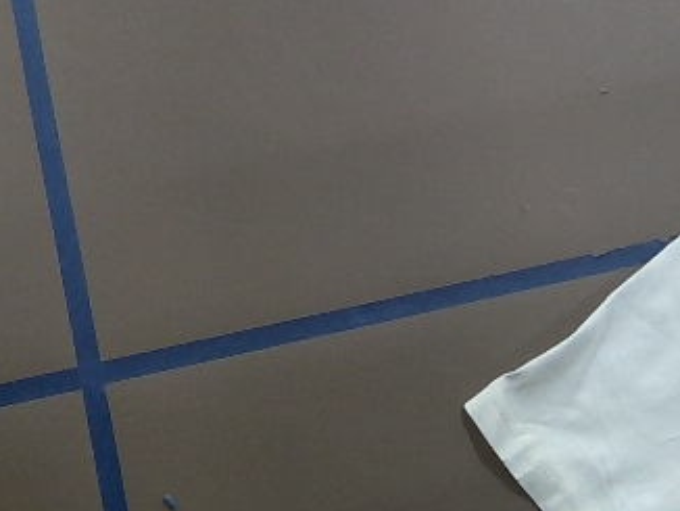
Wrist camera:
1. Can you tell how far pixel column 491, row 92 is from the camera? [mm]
457 mm
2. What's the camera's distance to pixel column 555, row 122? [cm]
45.4 cm
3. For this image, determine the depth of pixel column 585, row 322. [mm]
430 mm
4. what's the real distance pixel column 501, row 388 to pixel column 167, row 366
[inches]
5.8 in
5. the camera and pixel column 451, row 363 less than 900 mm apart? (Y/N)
Y
